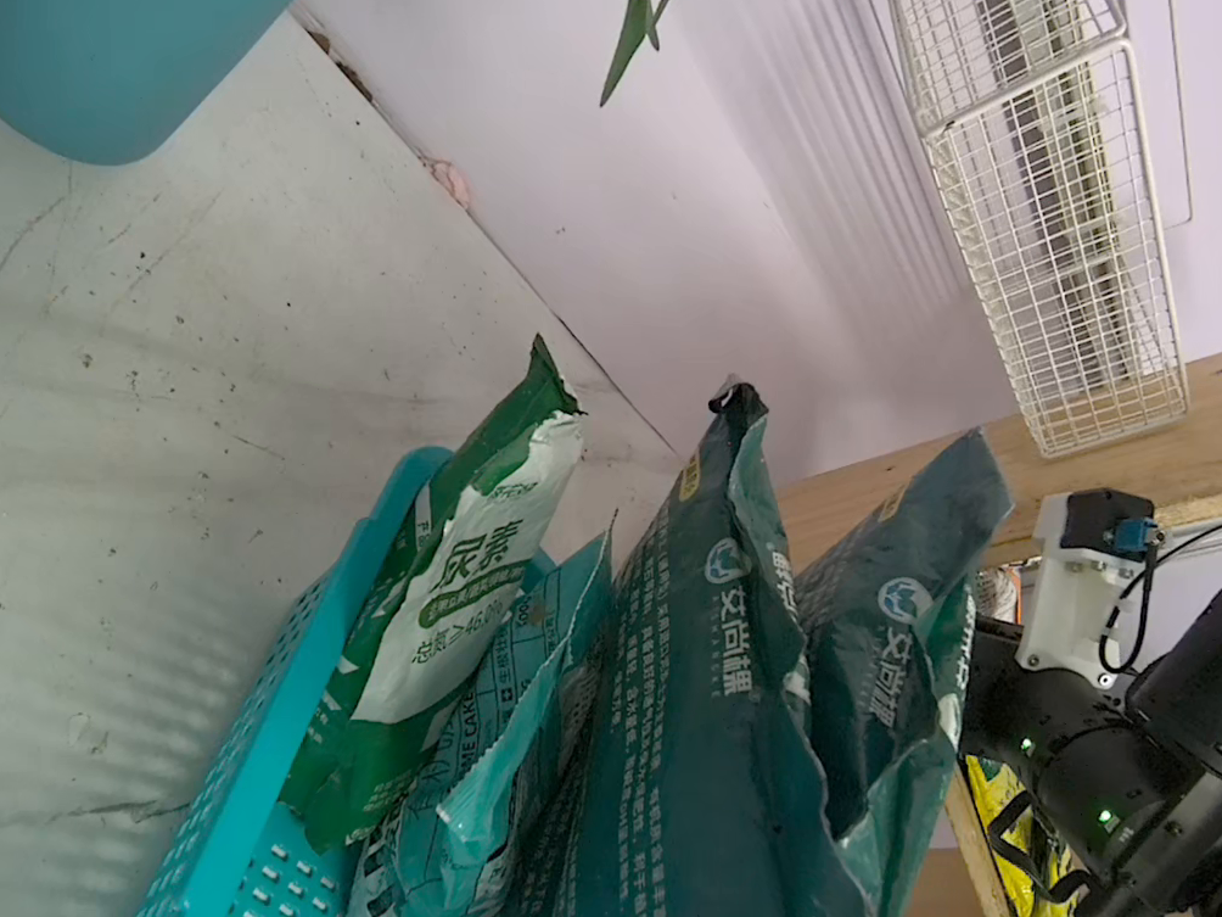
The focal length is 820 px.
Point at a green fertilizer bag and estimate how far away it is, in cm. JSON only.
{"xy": [444, 591], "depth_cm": 29.2}
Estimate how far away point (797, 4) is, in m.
0.490
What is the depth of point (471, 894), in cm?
29.3
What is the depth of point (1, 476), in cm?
30.9
